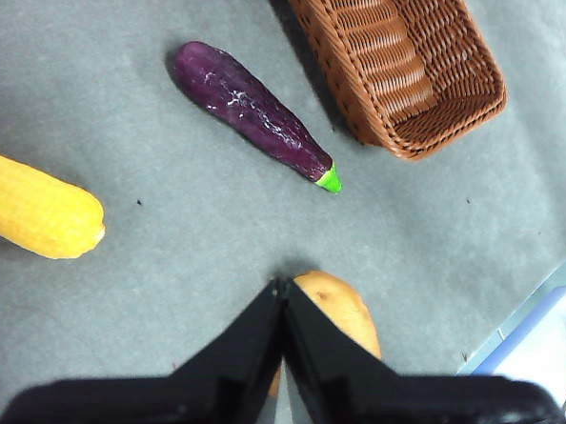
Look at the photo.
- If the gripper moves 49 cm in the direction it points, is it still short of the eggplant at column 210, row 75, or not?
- No
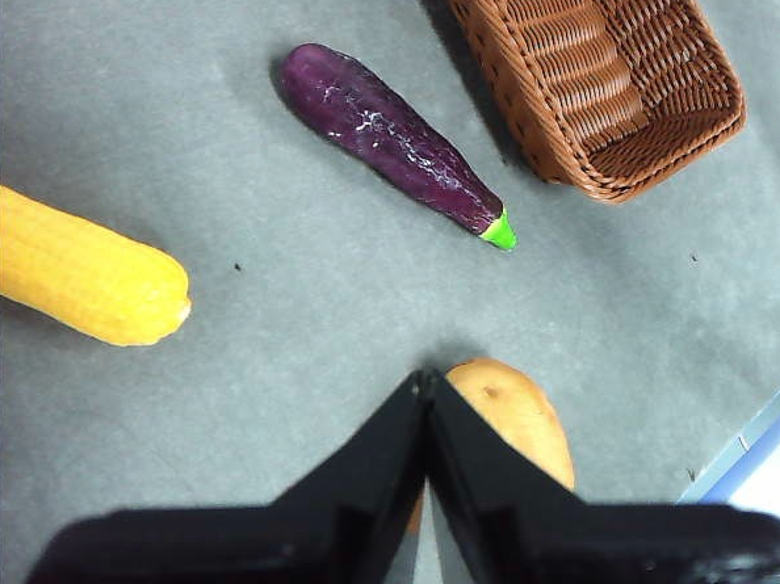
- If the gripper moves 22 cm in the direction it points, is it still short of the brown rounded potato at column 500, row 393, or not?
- No
